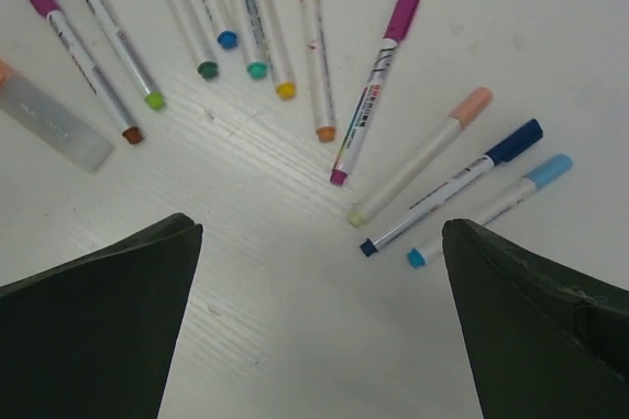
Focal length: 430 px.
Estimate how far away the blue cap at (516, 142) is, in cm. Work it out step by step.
Physical size ~ 3.8 cm
Edge pixels: (492, 160), (540, 126)
Size in the image = sqrt((540 - 492)**2 + (160 - 126)**2) = 59 px
Distance = focal length * physical size / size in the image = 430 * 3.8 / 59 = 27.7 cm
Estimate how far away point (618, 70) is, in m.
0.292
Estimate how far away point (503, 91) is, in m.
0.286
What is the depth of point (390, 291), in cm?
26.8
